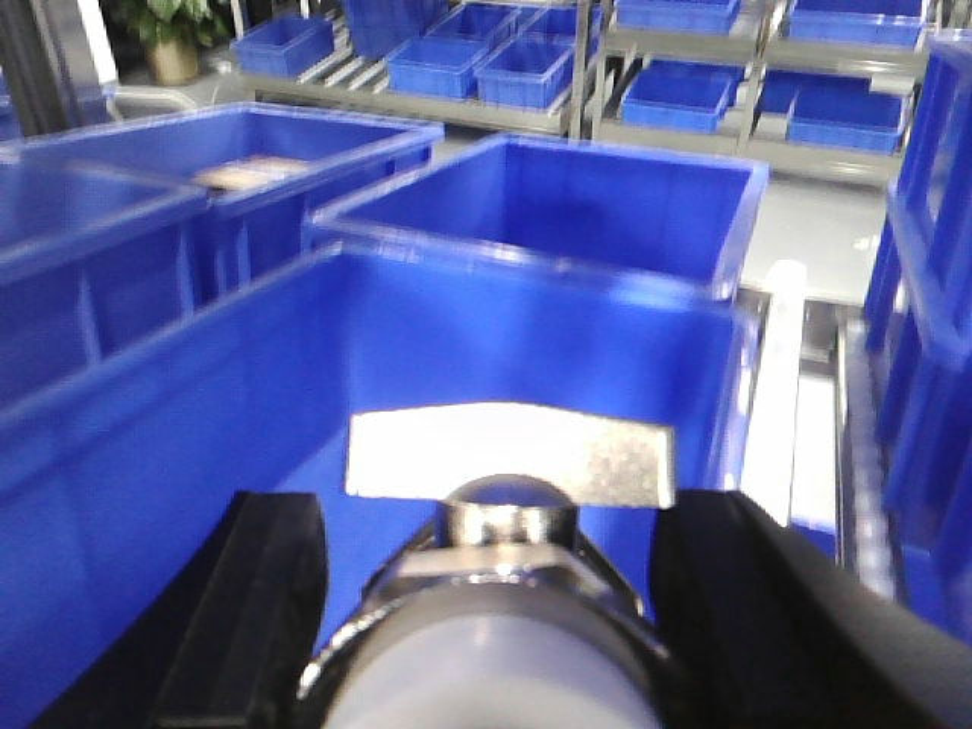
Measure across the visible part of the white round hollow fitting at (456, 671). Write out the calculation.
Physical span ≈ 3.2 cm
Edges: (353, 671), (623, 671)
Span in the image = 623 − 353 = 270 px
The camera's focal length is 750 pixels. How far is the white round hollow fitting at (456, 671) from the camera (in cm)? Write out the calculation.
Distance = focal length × physical span / span in the image = 750 × 3.2 / 270 = 8.9 cm
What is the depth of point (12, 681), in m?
0.36
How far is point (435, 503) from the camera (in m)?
0.10
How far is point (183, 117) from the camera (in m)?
1.03
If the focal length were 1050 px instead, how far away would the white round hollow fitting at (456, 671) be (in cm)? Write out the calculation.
Distance = focal length × physical span / span in the image = 1050 × 3.2 / 270 = 12.4 cm
